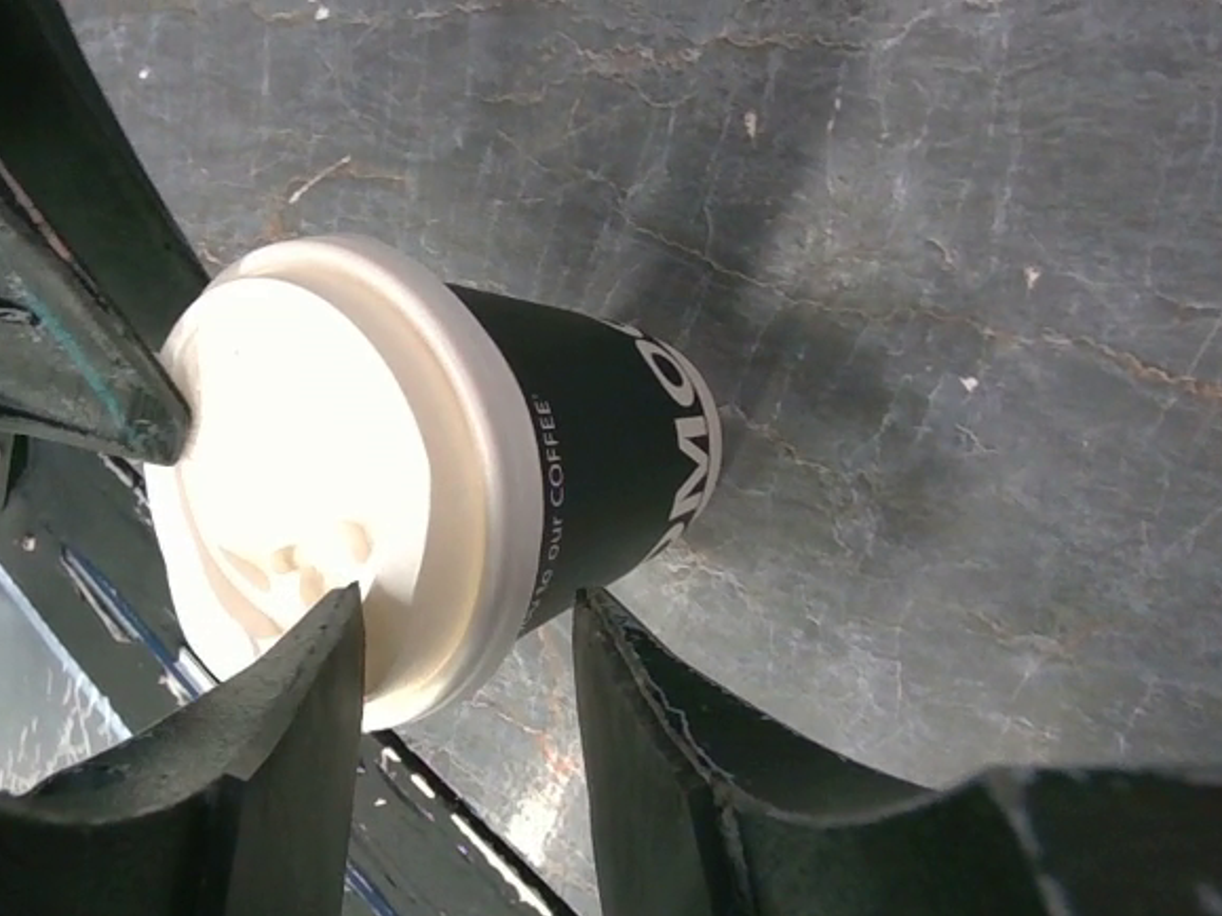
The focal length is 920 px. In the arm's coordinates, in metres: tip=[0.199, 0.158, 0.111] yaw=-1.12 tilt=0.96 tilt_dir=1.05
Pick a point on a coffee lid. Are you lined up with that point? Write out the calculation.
Coffee lid: at (351, 469)
Going straight down, the gripper lands at: (471, 605)
Error right in the image ≈ -0.016 m
Error up in the image ≈ 0.022 m
Image right, in the arm's axes = (cos(yaw), sin(yaw)) = (cos(-1.12), sin(-1.12)) = (0.436, -0.900)
Image up, in the arm's axes = (-sin(yaw), cos(yaw)) = (0.900, 0.436)
Move = error right × image right + error up × image up = -0.016 × (0.436, -0.900) + 0.022 × (0.900, 0.436) = (0.013, 0.024) m
Target = tip + move = (0.199, 0.158) + (0.013, 0.024) = (0.212, 0.182) m
Distance to move = √(0.013² + 0.024²) = 0.027 m
Lined up (within 0.02 m)? 0.027 ≥ 0.02, so no
